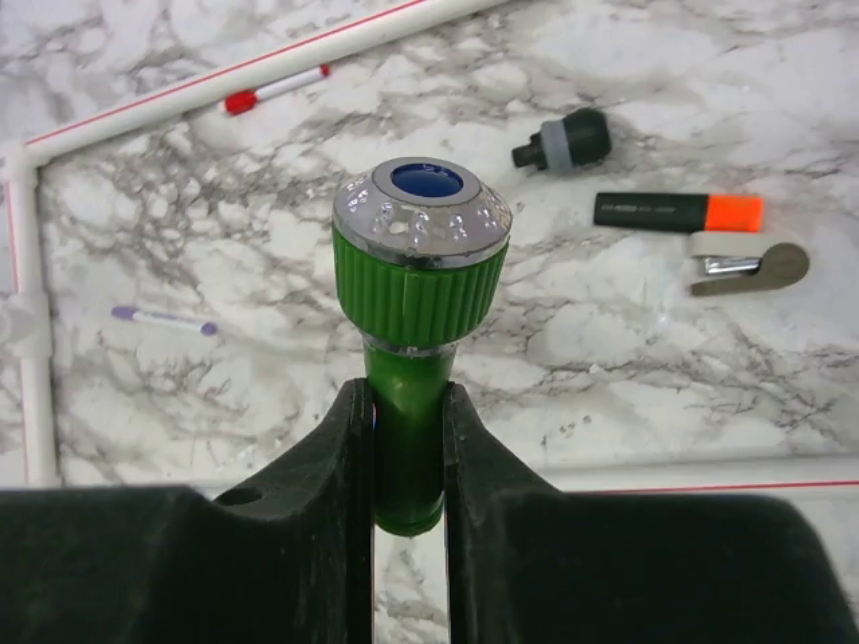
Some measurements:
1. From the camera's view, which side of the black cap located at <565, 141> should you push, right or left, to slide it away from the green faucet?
left
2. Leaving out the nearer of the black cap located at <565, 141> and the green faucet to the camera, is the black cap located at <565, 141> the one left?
yes
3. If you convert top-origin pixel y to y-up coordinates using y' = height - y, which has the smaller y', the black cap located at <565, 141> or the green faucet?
the green faucet
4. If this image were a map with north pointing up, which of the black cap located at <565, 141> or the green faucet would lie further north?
the black cap
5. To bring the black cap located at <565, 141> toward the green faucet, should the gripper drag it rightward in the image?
no
